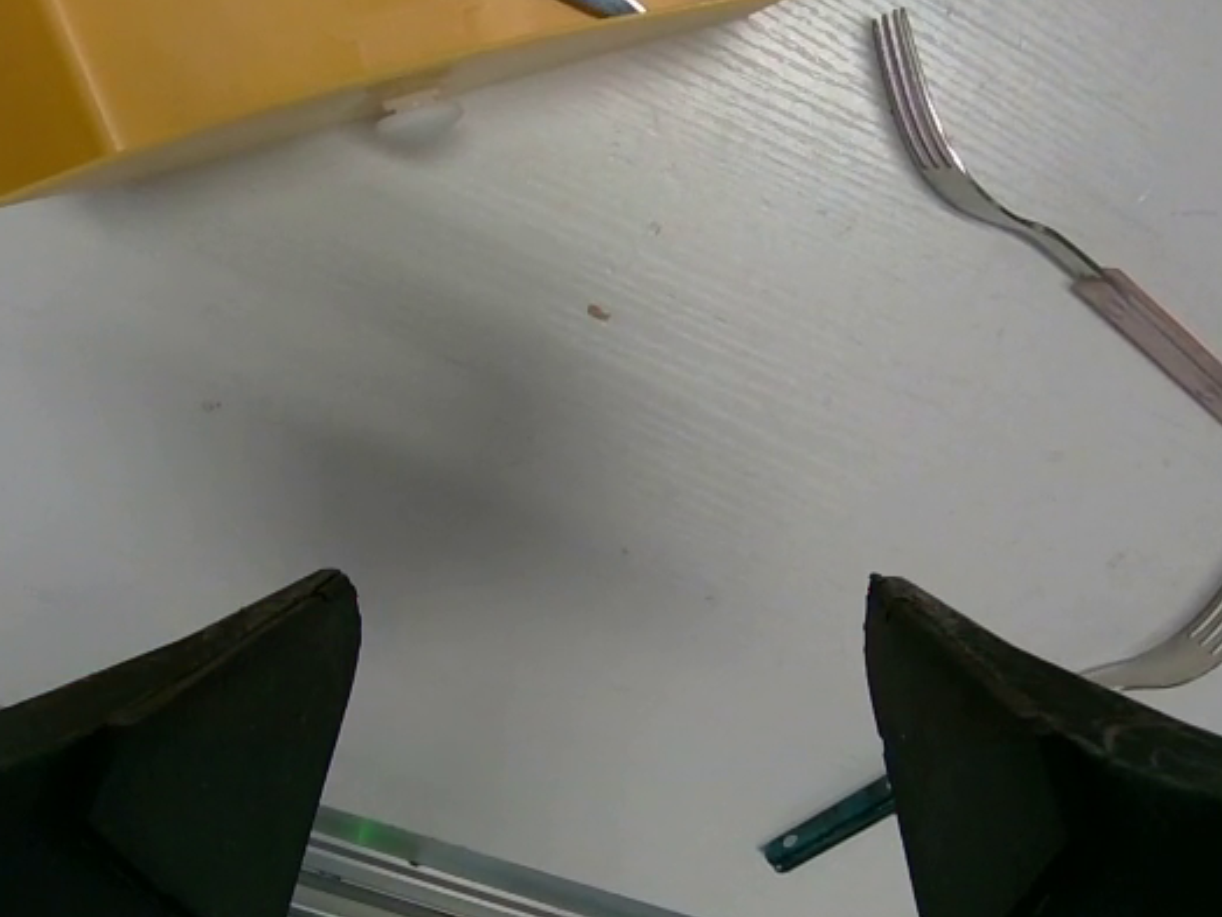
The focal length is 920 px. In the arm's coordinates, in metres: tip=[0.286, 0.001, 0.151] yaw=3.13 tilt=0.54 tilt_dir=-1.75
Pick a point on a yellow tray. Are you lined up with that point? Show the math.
Yellow tray: pixel (101, 52)
Going straight down, the gripper lands at: (580, 388)
Gap right in the image ~ -0.125 m
Gap up in the image ~ 0.094 m
Image right, in the arm's axes = (cos(yaw), sin(yaw)) = (cos(3.13), sin(3.13)) = (-1.000, 0.012)
Image up, in the arm's axes = (-sin(yaw), cos(yaw)) = (-0.012, -1.000)
Move = gap right * image right + gap up * image up = -0.125 * (-1.000, 0.012) + 0.094 * (-0.012, -1.000) = (0.124, -0.096) m
Goal = tip + move = (0.286, 0.001) + (0.124, -0.096) = (0.410, -0.095) m
Length of the move = sqrt(0.124**2 + (-0.096)**2) = 0.157 m
Lined up (within 0.02 m)? 0.157 >= 0.02, so no
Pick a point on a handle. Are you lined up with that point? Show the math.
Handle: pixel (1111, 295)
Going straight down, the gripper lands at: (580, 388)
Gap right in the image ~ 0.163 m
Gap up in the image ~ 0.028 m
Image right, in the arm's axes = (cos(yaw), sin(yaw)) = (cos(3.13), sin(3.13)) = (-1.000, 0.012)
Image up, in the arm's axes = (-sin(yaw), cos(yaw)) = (-0.012, -1.000)
Move = gap right * image right + gap up * image up = 0.163 * (-1.000, 0.012) + 0.028 * (-0.012, -1.000) = (-0.163, -0.026) m
Goal = tip + move = (0.286, 0.001) + (-0.163, -0.026) = (0.123, -0.025) m
Length of the move = sqrt((-0.163)**2 + (-0.026)**2) = 0.165 m
Lined up (within 0.02 m)? 0.165 >= 0.02, so no
